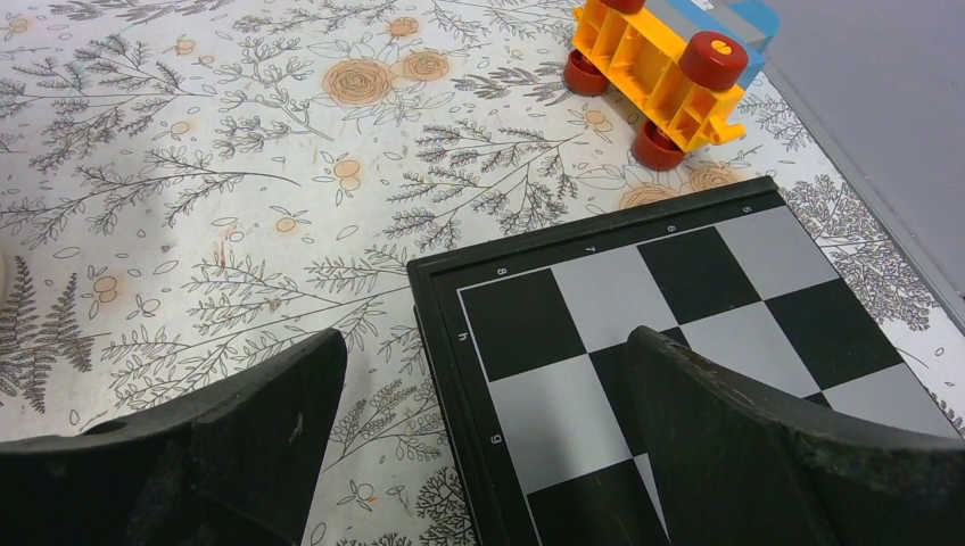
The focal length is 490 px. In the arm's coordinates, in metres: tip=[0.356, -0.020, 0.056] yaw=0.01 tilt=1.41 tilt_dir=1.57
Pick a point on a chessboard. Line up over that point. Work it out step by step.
Chessboard: pixel (683, 319)
Where the gripper would land: (482, 358)
Error right in the picture ~ 0.071 m
Error up in the picture ~ 0.015 m
Picture right, in the arm's axes = (cos(yaw), sin(yaw)) = (cos(0.01), sin(0.01)) = (1.000, 0.010)
Picture up, in the arm's axes = (-sin(yaw), cos(yaw)) = (-0.010, 1.000)
Move = error right * picture right + error up * picture up = 0.071 * (1.000, 0.010) + 0.015 * (-0.010, 1.000) = (0.071, 0.016) m
Target = tip + move = (0.356, -0.020) + (0.071, 0.016) = (0.427, -0.004) m
Length of the move = sqrt(0.071**2 + 0.016**2) = 0.073 m
Lined up before the move (within 0.02 m)? 0.073 >= 0.02, so no
